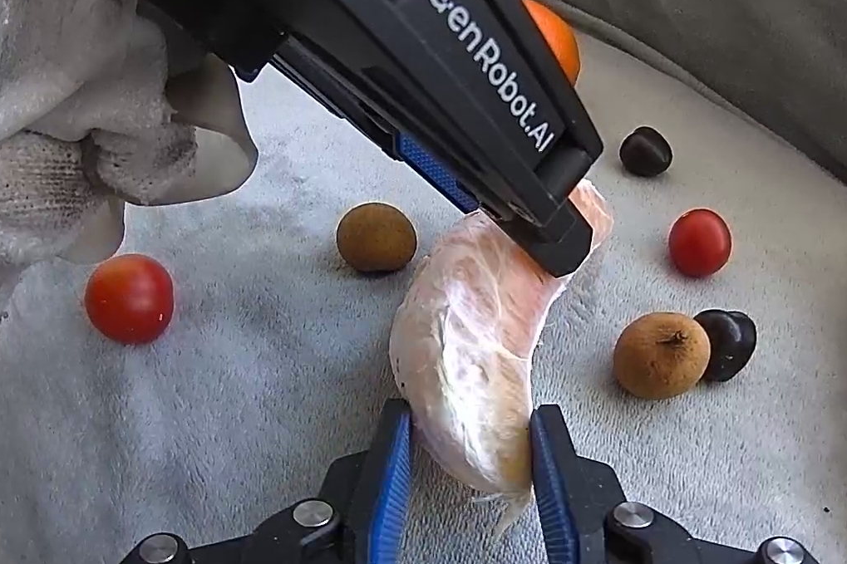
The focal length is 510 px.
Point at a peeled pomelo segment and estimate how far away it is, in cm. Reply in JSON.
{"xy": [469, 323], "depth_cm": 12.1}
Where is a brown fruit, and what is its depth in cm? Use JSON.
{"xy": [662, 350], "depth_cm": 13.7}
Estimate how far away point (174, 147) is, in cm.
7.8
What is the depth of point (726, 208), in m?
0.212
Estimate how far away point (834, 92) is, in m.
0.213
